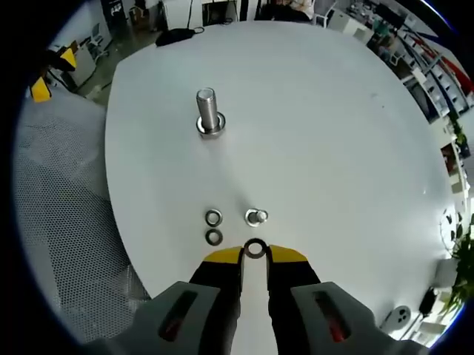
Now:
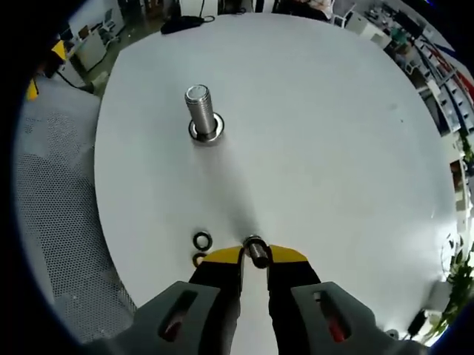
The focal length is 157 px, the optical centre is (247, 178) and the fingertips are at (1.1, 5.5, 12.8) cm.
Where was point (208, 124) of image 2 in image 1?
[213, 120]
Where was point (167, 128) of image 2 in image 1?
[175, 126]
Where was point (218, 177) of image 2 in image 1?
[223, 165]
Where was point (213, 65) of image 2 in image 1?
[210, 71]
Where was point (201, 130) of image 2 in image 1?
[207, 125]
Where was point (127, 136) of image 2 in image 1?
[137, 135]
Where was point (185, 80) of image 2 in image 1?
[187, 84]
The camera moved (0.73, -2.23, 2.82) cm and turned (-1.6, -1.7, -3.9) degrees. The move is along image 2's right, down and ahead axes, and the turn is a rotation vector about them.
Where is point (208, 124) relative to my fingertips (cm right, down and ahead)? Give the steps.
In image 1: (213, 120)
Lens distortion: small
With the camera's turn undone = (213, 120) rotated by (1.6, 1.7, 3.9) degrees = (222, 113)
Parallax in x = 222 − 208 = 14 px
Pixels from centre = 222 − 247 = -25 px
Depth = (focal length × move right − pixels from centre × move ahead) / parallax = (157 × 0.73 − (-25) × 2.82) / 14 = (114.61 − (-70.5)) / 14 = 185.11 / 14 = 13.2 cm
Right of the camera ≈ -3.5 cm
Down from the camera ≈ -4.9 cm
Offset = (right, down, depth) − fingertips = (-3.5, -4.9, 13.2) − (1.1, 5.5, 12.8) = (-4.6, -10.4, 0.4) cm
Between the fingers? no
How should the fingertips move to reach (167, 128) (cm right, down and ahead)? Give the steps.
In image 1: (175, 126)
Lens distortion: noticeable, but triangulation still works here
With the camera's turn undone = (175, 126) rotated by (1.6, 1.7, 3.9) degrees = (184, 117)
Parallax in x = 184 − 167 = 17 px
Pixels from centre = 184 − 247 = -63 px
Depth = (focal length × move right − pixels from centre × move ahead) / parallax = (157 × 0.73 − (-63) × 2.82) / 17 = (114.61 − (-177.66)) / 17 = 292.27 / 17 = 17.2 cm
Right of the camera ≈ -10.0 cm
Down from the camera ≈ -6.3 cm
Offset = (right, down, depth) − fingertips = (-10.0, -6.3, 17.2) − (1.1, 5.5, 12.8) = (-11.1, -11.8, 4.4) cm
Between the fingers? no
